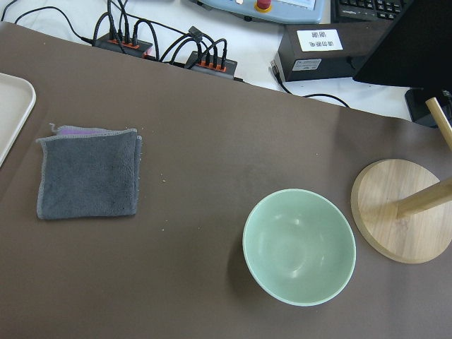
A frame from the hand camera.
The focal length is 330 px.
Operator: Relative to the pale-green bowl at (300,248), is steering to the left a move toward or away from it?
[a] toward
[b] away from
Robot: [b] away from
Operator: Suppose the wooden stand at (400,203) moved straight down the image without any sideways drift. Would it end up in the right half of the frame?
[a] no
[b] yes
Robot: [b] yes
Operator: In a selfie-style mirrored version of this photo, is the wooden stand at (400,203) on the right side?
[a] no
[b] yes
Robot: [a] no
